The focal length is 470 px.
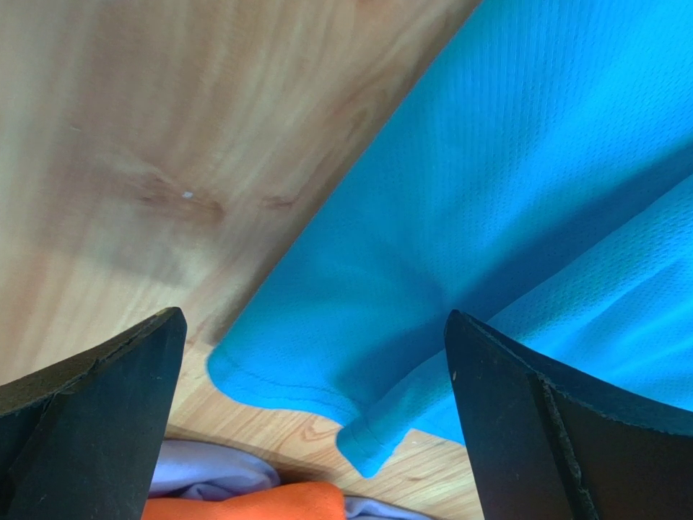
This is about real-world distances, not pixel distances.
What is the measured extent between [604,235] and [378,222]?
66 mm

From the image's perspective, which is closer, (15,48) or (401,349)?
(15,48)

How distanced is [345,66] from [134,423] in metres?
0.098

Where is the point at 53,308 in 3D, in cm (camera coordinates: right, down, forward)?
(-10.7, 1.8, 16.4)

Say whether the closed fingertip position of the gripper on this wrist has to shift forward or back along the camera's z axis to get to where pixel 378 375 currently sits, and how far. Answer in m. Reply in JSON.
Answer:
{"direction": "forward", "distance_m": 0.033}

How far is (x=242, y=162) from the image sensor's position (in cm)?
12.8

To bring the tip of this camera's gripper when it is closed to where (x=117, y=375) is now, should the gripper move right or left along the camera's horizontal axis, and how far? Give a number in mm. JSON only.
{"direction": "left", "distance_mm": 38}

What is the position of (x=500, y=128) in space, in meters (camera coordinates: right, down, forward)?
(0.039, -0.033, 0.121)

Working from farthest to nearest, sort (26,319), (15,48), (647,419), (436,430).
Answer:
(436,430) > (26,319) > (15,48) > (647,419)

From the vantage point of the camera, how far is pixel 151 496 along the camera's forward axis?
0.710 feet

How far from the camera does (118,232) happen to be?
14.2 cm

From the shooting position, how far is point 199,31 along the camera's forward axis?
0.344ft

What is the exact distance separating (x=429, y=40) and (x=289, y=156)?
0.045 metres

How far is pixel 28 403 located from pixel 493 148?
0.116 m

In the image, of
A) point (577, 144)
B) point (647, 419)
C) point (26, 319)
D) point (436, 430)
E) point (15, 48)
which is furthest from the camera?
point (436, 430)

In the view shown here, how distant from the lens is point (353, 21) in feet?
0.348

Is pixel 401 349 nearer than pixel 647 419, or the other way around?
pixel 647 419

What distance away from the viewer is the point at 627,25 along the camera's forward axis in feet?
0.352

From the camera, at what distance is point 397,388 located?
0.566 feet

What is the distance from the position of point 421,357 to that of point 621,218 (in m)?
0.078

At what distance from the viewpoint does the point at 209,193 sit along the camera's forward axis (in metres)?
0.134

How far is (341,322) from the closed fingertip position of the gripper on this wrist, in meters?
0.019

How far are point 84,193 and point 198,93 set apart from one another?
0.049 metres

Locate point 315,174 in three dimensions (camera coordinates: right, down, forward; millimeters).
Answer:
(-9, -24, 132)

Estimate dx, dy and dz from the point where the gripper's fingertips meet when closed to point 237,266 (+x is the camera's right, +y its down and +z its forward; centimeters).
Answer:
(-2.6, -1.8, 0.6)

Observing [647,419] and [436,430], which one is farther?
[436,430]

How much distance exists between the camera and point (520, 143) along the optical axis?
123mm
